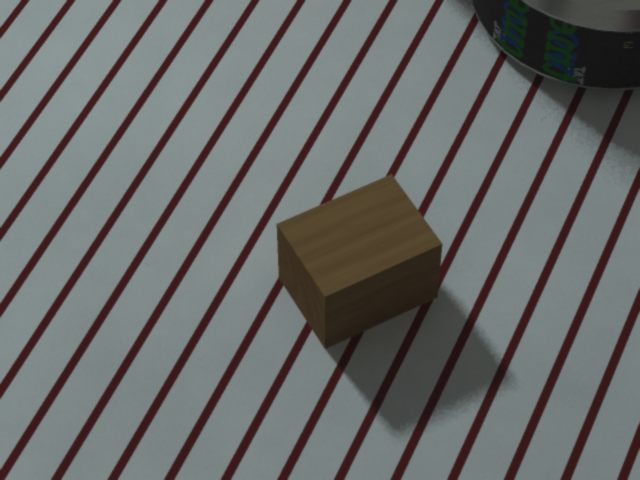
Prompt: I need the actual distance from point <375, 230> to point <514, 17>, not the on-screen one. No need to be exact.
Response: Measured in 3D, the distance from point <375, 230> to point <514, 17> is 4 inches.

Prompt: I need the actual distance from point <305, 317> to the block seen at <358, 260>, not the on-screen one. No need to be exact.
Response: Measured in 3D, the distance from point <305, 317> to the block seen at <358, 260> is 1 inch.

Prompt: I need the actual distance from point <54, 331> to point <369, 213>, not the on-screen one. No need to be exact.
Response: Measured in 3D, the distance from point <54, 331> to point <369, 213> is 4 inches.

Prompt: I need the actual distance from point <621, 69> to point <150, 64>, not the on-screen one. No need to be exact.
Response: Measured in 3D, the distance from point <621, 69> to point <150, 64> is 6 inches.

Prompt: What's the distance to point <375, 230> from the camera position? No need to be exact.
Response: Point <375, 230> lies at roughly 19 inches from the camera.

